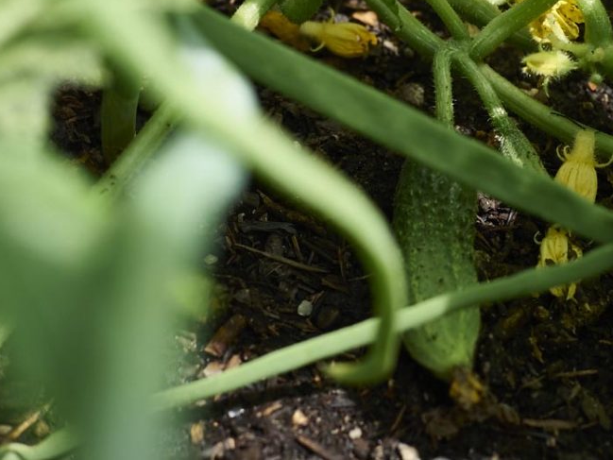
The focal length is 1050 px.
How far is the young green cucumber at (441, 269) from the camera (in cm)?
40.6
